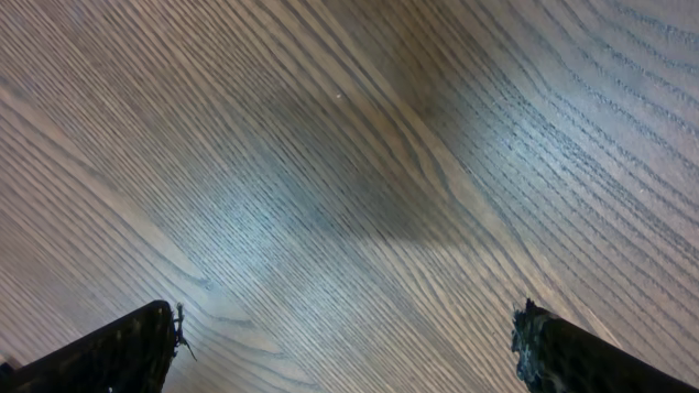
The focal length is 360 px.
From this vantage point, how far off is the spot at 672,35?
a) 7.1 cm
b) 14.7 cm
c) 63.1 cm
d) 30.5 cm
b) 14.7 cm
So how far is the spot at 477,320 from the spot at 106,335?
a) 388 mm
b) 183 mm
b) 183 mm
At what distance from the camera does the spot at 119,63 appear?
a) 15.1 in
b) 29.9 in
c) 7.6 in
c) 7.6 in
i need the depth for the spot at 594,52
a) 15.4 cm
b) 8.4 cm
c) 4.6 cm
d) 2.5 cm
a) 15.4 cm
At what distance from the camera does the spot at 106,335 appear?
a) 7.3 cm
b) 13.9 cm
a) 7.3 cm
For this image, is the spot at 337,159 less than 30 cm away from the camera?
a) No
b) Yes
b) Yes
